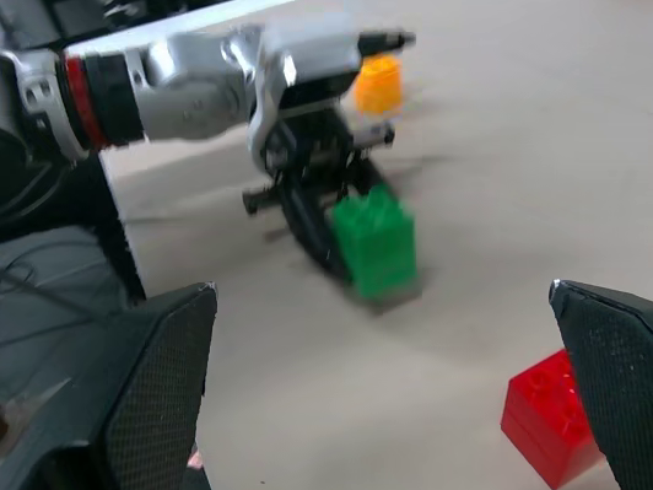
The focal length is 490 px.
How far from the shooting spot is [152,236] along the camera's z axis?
0.335 m

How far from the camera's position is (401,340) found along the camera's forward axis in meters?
0.235

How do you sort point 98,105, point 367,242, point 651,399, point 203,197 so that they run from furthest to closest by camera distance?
point 203,197
point 98,105
point 367,242
point 651,399

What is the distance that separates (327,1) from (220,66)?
0.480 metres

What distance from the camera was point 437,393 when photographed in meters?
0.211

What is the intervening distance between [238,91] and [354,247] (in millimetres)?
136

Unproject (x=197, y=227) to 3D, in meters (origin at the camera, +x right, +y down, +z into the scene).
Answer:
(-0.087, -0.011, 0.334)

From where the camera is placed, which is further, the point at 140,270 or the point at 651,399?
the point at 140,270

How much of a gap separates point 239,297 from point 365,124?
196mm

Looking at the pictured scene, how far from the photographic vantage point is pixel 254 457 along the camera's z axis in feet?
0.667

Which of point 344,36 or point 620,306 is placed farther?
point 344,36

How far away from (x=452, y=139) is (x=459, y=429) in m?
0.231

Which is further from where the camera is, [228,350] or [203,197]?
[203,197]

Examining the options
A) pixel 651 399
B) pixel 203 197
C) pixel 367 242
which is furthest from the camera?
pixel 203 197

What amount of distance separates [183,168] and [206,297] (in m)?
0.325

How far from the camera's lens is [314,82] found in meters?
0.245

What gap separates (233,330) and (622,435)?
20.6 centimetres

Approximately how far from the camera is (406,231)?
23.1 cm

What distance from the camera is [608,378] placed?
80 millimetres

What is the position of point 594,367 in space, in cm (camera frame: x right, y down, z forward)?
(4.6, 2.1, 8.3)

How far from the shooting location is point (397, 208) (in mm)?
234

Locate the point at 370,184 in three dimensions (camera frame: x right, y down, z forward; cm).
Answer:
(2.7, -3.7, 30.2)

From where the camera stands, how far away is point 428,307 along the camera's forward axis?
9.76 inches
